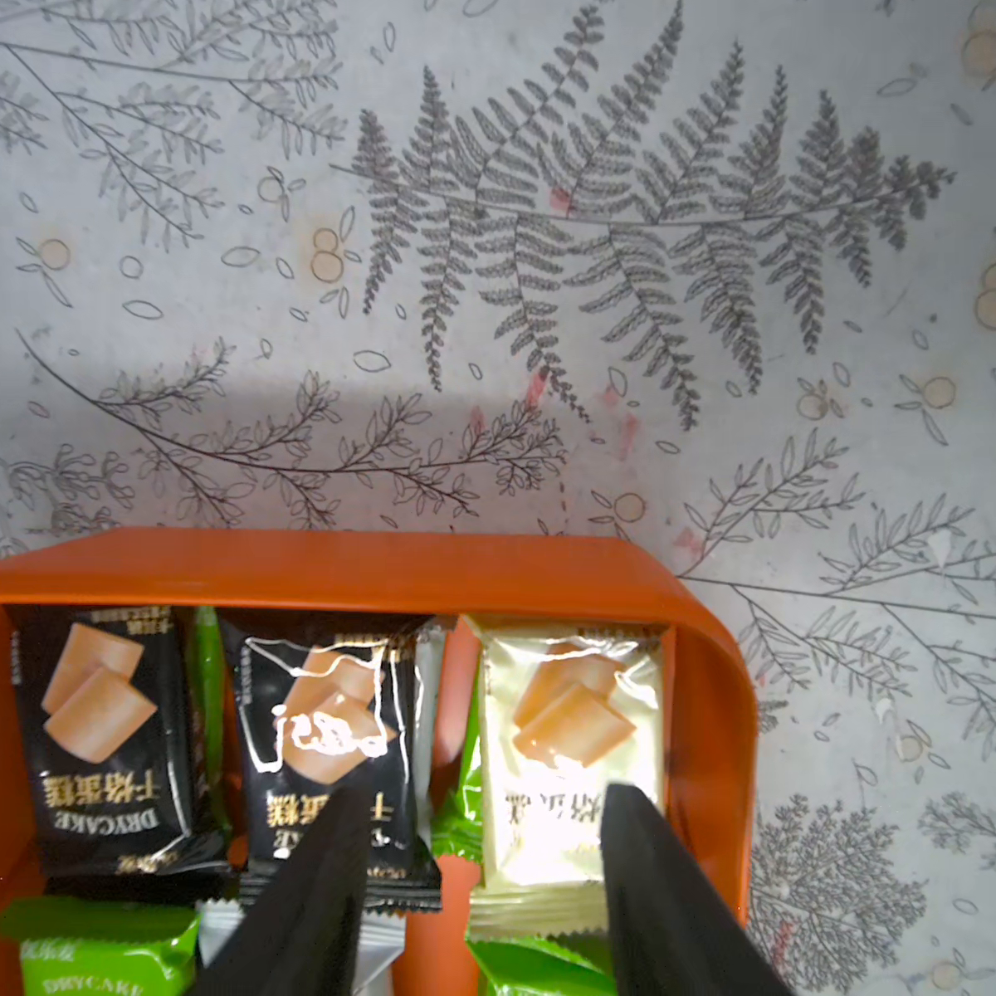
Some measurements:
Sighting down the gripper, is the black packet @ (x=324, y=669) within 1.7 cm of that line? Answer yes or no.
no
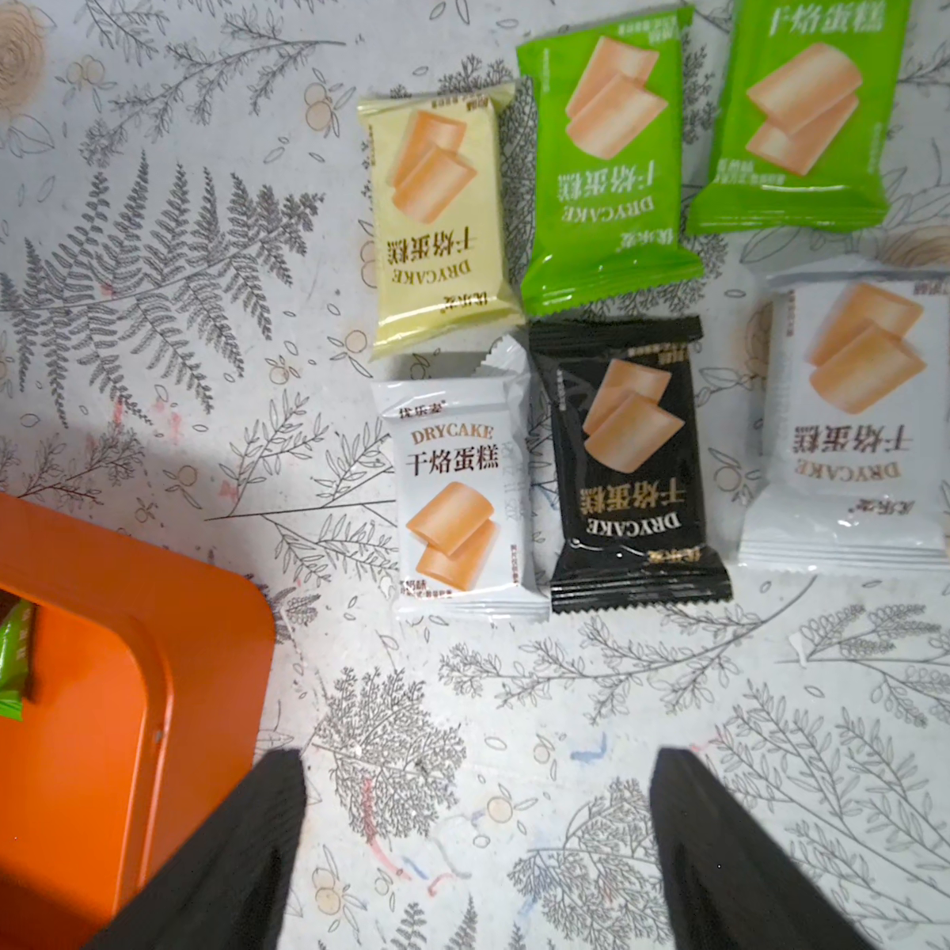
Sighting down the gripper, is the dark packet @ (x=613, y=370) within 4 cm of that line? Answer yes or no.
no
